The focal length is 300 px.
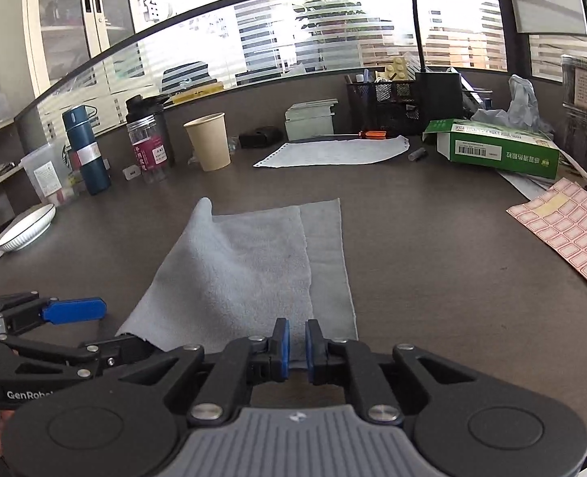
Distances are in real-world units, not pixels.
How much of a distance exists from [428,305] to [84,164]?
2.464 ft

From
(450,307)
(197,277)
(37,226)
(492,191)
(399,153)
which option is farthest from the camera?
(37,226)

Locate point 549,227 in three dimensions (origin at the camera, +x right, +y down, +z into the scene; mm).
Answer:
(234, -14, 202)

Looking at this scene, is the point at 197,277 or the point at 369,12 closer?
the point at 197,277

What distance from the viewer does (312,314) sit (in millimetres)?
183

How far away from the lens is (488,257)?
19.6cm

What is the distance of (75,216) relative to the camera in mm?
521

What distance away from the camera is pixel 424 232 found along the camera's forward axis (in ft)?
0.786

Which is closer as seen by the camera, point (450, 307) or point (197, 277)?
point (450, 307)

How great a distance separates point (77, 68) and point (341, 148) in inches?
30.01

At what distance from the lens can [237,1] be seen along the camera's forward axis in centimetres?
49.3

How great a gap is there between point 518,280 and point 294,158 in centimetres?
38.2

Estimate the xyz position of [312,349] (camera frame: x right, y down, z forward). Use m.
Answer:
(0.007, 0.037, 0.097)

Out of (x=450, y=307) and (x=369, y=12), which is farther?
(x=369, y=12)

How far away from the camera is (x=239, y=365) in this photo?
0.075m

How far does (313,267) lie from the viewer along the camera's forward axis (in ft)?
0.744

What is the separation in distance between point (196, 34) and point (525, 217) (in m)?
0.699

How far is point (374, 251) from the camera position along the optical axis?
23.0 cm

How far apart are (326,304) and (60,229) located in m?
0.574

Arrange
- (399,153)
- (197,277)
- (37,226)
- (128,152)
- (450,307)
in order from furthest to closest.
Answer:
(128,152)
(37,226)
(399,153)
(197,277)
(450,307)

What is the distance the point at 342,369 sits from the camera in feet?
0.286

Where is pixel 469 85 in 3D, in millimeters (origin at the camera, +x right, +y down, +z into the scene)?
(383, -340, 514)

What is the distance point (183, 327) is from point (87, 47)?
1.366m
